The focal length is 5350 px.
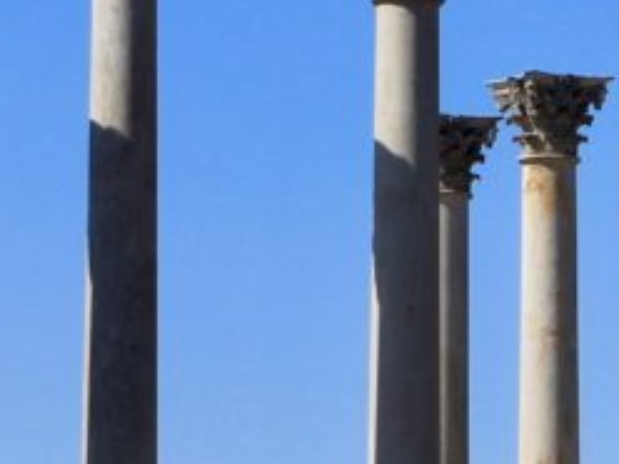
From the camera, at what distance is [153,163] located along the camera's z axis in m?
77.0

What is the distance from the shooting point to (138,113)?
77.0m

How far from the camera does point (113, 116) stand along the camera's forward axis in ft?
252

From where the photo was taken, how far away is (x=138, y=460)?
76.5 m

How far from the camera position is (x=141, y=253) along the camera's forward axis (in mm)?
76838

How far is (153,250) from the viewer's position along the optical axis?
7696 cm

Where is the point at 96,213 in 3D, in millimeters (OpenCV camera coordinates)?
(-3061, -268, 76785)

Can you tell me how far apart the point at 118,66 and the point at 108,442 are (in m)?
5.46

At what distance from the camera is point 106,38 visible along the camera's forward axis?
254ft

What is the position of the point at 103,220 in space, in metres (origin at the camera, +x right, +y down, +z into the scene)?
(-2.95, -0.16, 76.72)

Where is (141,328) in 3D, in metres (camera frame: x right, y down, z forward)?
(-2.41, 1.38, 76.58)

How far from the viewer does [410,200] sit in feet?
262

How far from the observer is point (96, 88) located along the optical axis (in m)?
77.2
